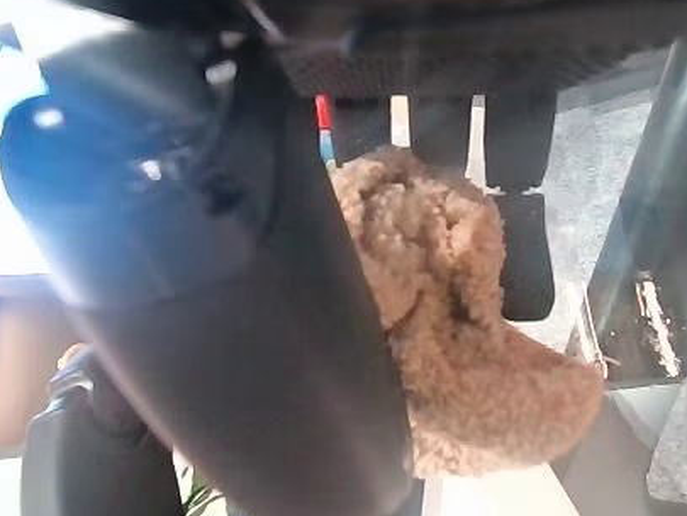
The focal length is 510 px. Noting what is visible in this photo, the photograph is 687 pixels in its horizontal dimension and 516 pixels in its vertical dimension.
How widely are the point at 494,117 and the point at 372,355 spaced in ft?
0.239

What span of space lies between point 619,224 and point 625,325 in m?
0.067

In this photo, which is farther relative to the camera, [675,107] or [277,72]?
[675,107]

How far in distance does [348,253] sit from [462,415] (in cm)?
4.0

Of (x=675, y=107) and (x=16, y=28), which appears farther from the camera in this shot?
(x=675, y=107)

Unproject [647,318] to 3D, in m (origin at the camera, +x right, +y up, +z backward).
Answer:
(0.189, -0.038, -0.307)

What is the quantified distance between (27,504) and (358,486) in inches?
4.87

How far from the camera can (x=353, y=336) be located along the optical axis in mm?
69

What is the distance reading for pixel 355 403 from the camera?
73 millimetres

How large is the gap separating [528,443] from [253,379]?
0.056 metres

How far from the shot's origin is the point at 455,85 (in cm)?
6.7

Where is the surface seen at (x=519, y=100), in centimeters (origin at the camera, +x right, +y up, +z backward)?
(4.0, 3.6, -11.3)

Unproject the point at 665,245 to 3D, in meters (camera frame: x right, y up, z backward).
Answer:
(0.186, 0.007, -0.283)

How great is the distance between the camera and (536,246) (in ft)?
0.412

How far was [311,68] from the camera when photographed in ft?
0.196

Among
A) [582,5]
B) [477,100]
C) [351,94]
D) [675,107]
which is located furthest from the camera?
[675,107]

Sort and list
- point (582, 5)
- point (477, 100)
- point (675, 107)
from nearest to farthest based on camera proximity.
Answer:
1. point (582, 5)
2. point (477, 100)
3. point (675, 107)

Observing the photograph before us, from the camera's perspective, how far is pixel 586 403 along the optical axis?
98 mm

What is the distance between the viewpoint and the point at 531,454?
0.312ft

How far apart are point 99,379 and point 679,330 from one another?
305 mm

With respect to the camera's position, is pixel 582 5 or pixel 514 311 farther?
pixel 514 311

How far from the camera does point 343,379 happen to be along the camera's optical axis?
2.75 inches

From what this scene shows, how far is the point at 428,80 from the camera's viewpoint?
0.065 m
